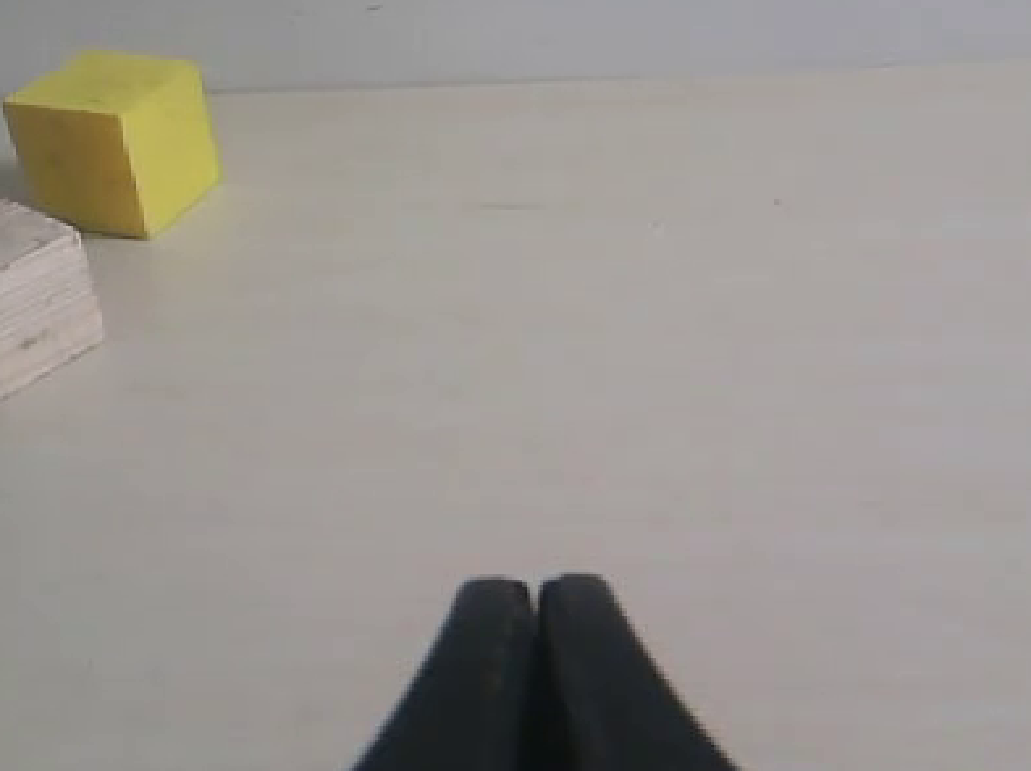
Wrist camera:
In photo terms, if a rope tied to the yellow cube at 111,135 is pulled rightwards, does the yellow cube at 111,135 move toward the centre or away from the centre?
Toward the centre

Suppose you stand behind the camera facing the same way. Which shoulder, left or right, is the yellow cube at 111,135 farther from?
Right

